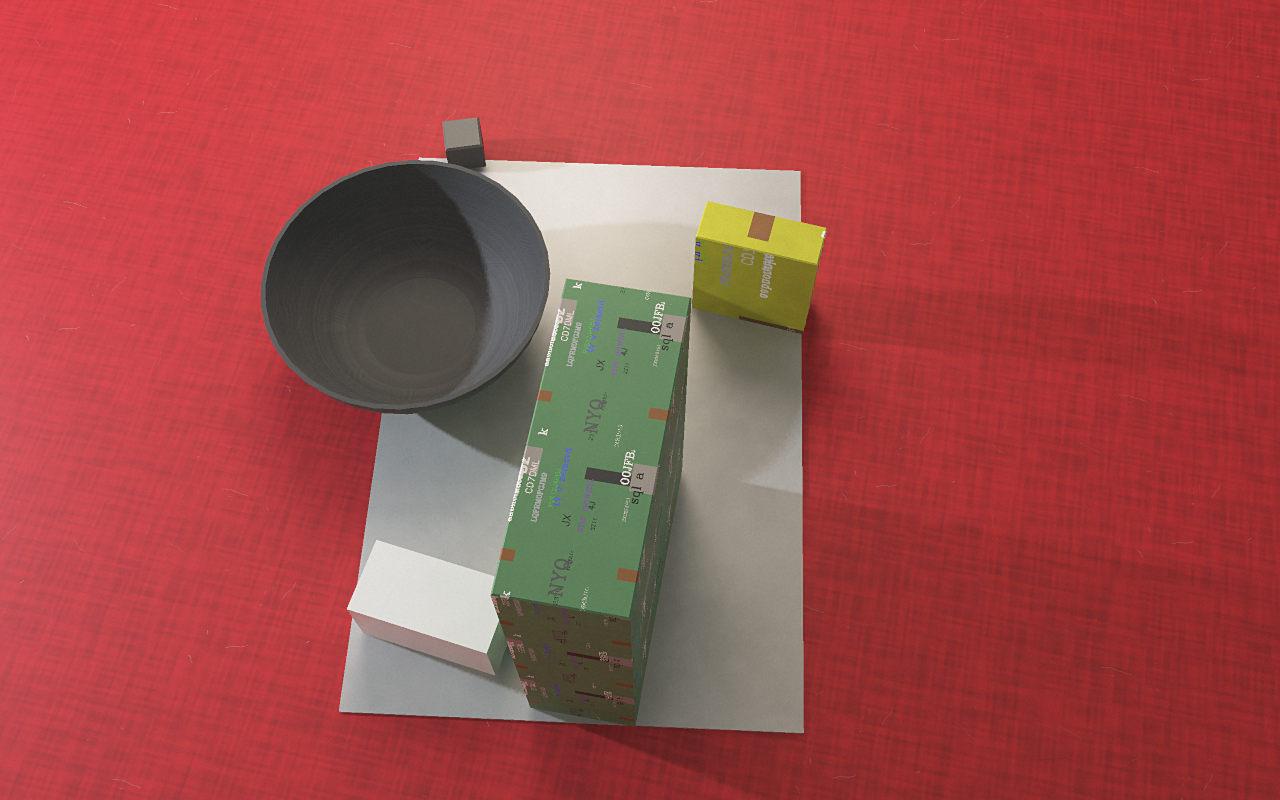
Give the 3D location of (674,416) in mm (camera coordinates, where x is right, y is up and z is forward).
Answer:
(17, -8, 654)

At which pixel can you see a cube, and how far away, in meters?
(464,143), 0.908 meters

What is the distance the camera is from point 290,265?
0.844 meters

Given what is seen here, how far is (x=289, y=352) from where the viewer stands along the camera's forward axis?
81.2 cm

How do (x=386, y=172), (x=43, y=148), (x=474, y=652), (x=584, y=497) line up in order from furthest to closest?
(x=43, y=148)
(x=386, y=172)
(x=474, y=652)
(x=584, y=497)

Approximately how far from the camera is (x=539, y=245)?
831mm

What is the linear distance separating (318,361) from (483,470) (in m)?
0.124

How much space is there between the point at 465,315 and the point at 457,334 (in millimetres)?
15

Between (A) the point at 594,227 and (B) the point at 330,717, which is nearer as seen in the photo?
(B) the point at 330,717

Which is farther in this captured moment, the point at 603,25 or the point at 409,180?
the point at 603,25

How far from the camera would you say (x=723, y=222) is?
2.646ft

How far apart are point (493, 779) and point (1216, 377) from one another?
517 millimetres

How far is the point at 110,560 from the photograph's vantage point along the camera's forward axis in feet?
2.654

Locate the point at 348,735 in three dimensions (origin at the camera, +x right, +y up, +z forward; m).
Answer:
(-0.166, -0.191, 0.762)

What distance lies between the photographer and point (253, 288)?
891 millimetres

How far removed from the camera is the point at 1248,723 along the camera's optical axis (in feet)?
2.499

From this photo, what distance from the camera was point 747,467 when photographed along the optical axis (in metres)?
0.831

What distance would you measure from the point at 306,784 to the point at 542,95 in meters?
0.496
